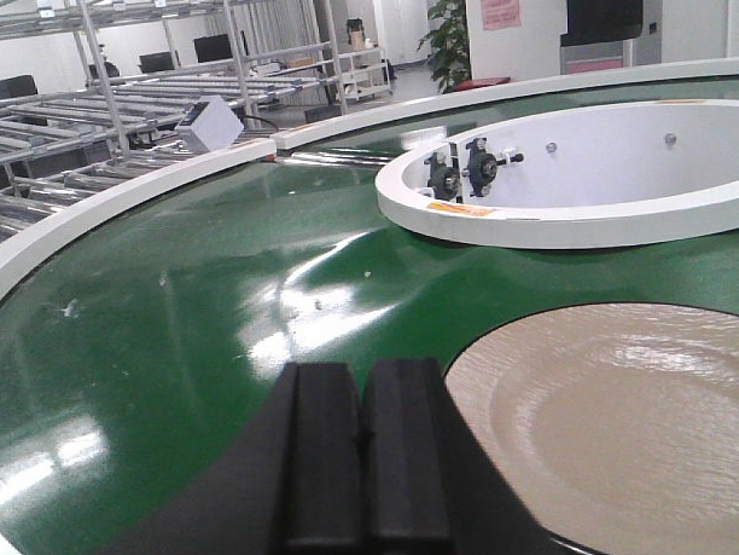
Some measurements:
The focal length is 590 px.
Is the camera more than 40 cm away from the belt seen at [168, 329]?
yes
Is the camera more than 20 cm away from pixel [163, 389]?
yes
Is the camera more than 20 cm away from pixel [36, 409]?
yes
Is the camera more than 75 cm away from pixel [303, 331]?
no
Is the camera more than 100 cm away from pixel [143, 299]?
no
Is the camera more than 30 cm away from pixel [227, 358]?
yes
